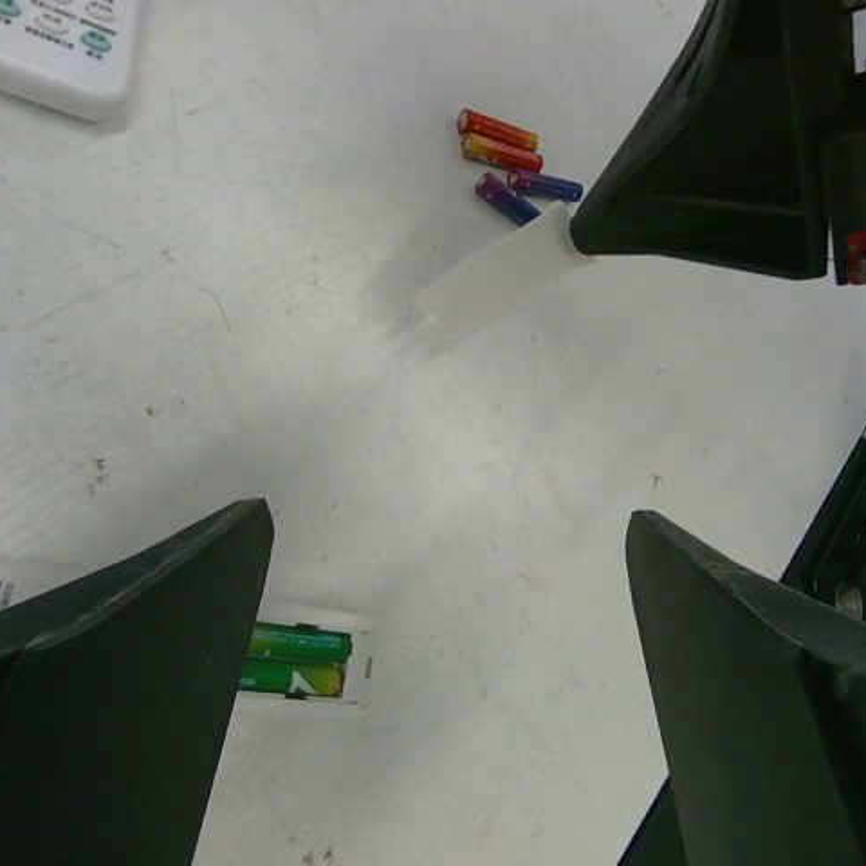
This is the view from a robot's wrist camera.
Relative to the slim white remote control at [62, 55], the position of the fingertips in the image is lower.
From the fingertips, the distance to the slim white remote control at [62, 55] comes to 0.198 m.
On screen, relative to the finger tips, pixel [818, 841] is lower.
